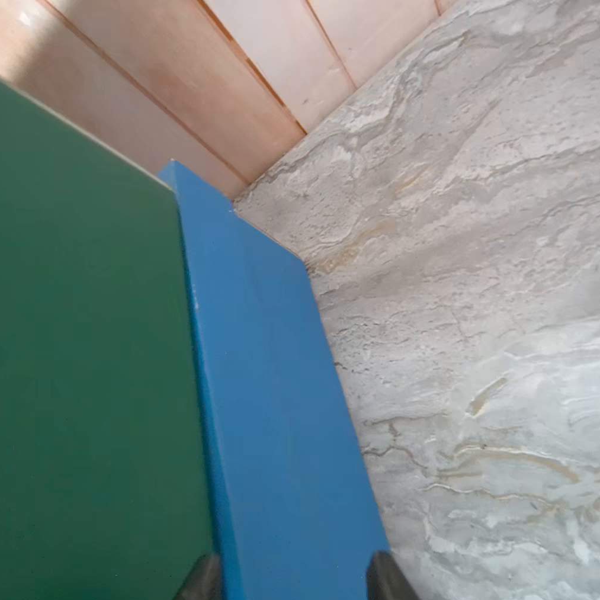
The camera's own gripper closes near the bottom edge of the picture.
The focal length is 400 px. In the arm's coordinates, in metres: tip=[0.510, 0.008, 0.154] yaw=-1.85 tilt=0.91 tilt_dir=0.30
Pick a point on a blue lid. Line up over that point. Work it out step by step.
Blue lid: at (273, 400)
Going straight down, the gripper lands at: (300, 577)
Error right in the picture ≈ -0.051 m
Error up in the picture ≈ 0.050 m
Picture right, in the arm's axes = (cos(yaw), sin(yaw)) = (cos(-1.85), sin(-1.85)) = (-0.276, -0.961)
Picture up, in the arm's axes = (-sin(yaw), cos(yaw)) = (0.961, -0.276)
Move = error right · picture right + error up · picture up = -0.051 · (-0.276, -0.961) + 0.050 · (0.961, -0.276) = (0.062, 0.035) m
Target = tip + move = (0.510, 0.008) + (0.062, 0.035) = (0.572, 0.043) m
Length of the move = √(0.062² + 0.035²) = 0.071 m
Lined up before moving (within 0.02 m)? 0.071 ≥ 0.02, so no
